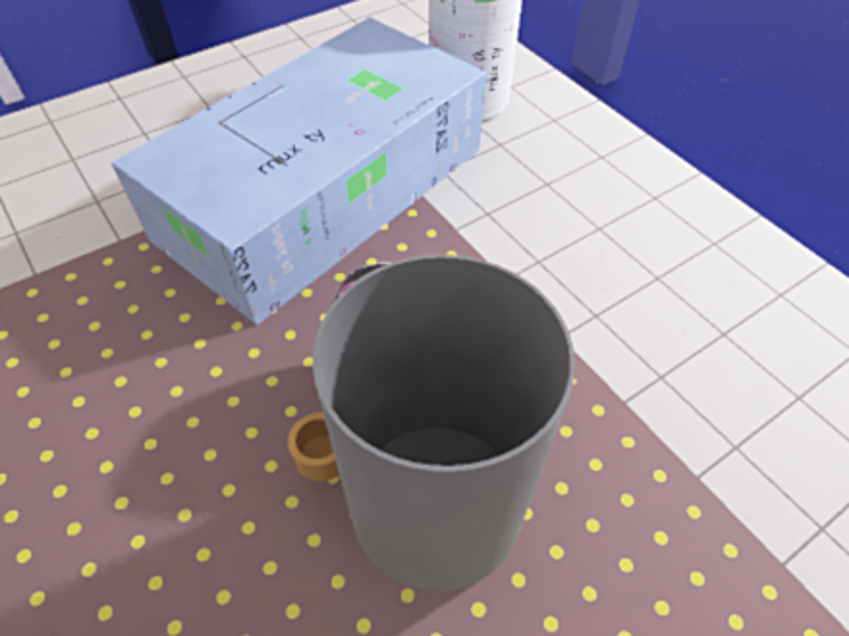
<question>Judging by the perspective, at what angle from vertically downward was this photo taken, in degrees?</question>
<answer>38</answer>
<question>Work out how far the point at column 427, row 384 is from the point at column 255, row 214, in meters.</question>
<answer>0.138</answer>
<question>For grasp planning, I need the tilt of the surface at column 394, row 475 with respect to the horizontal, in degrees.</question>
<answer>90</answer>
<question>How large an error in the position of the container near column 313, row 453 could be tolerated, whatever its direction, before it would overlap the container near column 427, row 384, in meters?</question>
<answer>0.008</answer>
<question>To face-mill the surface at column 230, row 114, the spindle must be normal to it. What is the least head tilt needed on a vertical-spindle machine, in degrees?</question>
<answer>0</answer>
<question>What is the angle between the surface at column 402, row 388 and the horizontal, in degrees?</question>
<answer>90</answer>
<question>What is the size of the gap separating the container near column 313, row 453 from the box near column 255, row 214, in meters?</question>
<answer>0.084</answer>
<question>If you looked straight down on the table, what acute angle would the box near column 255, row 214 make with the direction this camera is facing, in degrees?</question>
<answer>41</answer>
